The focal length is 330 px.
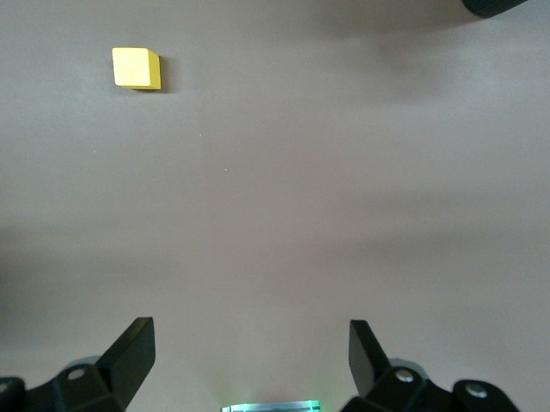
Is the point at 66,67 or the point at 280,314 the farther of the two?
the point at 280,314

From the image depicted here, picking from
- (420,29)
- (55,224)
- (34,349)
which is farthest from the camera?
(34,349)

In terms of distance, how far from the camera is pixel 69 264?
0.578 metres

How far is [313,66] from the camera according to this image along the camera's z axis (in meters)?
0.504

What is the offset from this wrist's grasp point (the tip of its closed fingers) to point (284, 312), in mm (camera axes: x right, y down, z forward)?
(25, 133, 442)

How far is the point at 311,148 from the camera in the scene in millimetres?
535

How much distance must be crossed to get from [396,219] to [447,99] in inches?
8.08

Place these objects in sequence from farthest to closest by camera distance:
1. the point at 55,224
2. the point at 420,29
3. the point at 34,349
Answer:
the point at 34,349
the point at 55,224
the point at 420,29

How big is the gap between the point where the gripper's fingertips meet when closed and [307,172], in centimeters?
40.2

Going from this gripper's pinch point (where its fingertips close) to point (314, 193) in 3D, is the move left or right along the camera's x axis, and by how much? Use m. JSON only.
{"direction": "right", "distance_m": 0.073}

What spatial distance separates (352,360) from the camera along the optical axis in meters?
0.141

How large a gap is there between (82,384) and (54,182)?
542mm

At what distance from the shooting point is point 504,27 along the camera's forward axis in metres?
0.494

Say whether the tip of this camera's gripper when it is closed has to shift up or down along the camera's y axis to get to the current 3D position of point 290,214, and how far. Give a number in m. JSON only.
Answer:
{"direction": "up", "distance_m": 0.048}

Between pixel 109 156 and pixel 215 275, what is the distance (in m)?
0.263

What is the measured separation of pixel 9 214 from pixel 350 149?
0.578 m

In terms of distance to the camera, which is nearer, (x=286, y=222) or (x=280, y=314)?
(x=286, y=222)

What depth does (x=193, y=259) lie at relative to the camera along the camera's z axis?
0.578 meters

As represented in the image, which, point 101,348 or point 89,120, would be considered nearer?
point 89,120

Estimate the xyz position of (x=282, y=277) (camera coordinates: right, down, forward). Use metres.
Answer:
(0.009, 0.125, 0.589)

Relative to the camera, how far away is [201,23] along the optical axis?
48.8 centimetres

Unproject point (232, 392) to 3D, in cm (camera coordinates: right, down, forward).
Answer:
(-8.8, 36.4, 64.8)

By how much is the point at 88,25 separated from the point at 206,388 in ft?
2.162

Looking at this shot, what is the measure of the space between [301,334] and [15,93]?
619 millimetres

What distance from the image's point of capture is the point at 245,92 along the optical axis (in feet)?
1.680

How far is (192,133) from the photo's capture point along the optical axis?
52.6 centimetres

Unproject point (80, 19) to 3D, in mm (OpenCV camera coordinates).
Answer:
(-289, -277, 484)
